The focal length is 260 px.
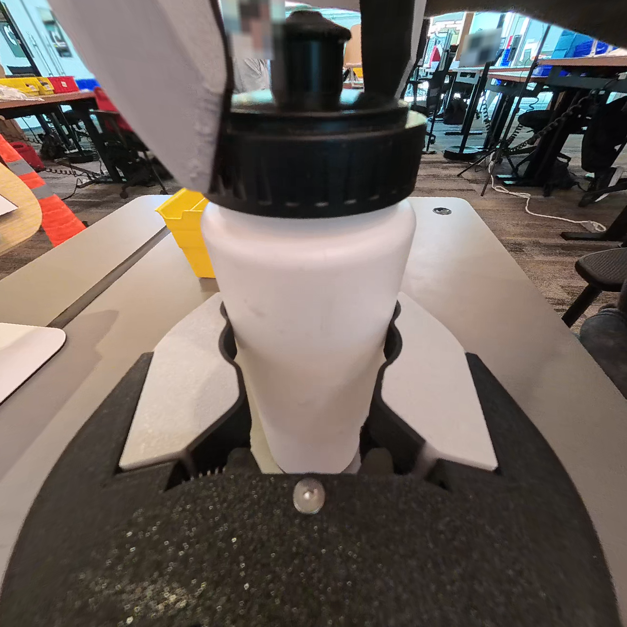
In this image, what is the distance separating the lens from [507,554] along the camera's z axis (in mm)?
42

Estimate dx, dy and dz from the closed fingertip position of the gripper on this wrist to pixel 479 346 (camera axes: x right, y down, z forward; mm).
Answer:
(173, 45, 129)

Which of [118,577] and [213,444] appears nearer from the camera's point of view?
[118,577]

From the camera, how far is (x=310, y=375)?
9.7cm

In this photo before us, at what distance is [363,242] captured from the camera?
68 mm

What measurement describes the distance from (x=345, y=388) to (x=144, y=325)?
0.297m

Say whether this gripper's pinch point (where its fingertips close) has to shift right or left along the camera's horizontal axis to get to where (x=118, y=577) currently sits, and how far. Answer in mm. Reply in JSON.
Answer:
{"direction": "left", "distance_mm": 28}

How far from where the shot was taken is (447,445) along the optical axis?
0.061 m

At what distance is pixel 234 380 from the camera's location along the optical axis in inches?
3.06

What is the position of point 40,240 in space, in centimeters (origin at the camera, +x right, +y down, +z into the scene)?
(-197.3, -52.7, 190.0)

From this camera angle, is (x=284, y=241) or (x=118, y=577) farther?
(x=284, y=241)

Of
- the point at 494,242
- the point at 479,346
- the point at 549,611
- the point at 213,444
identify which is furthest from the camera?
the point at 494,242

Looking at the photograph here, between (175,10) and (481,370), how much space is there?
10.3cm

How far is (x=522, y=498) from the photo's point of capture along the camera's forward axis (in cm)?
5.2

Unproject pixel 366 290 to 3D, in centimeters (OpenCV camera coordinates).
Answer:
(1.5, -0.7, 7.7)

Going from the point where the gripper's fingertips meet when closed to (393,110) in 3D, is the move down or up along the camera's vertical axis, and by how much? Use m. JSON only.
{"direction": "up", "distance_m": 0.035}

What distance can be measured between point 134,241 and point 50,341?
0.783ft

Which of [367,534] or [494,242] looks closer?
[367,534]

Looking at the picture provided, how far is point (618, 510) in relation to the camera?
0.171 m

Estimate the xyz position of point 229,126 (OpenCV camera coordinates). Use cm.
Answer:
(-1.8, -4.0, 5.6)

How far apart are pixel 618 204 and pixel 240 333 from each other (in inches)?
126.67

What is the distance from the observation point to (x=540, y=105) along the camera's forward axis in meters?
3.086

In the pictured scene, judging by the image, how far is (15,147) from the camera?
3.068 m

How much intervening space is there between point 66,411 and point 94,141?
3432 millimetres

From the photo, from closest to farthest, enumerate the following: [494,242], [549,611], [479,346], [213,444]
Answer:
1. [549,611]
2. [213,444]
3. [479,346]
4. [494,242]

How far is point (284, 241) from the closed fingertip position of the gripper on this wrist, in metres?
0.077

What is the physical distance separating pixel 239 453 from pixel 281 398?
53mm
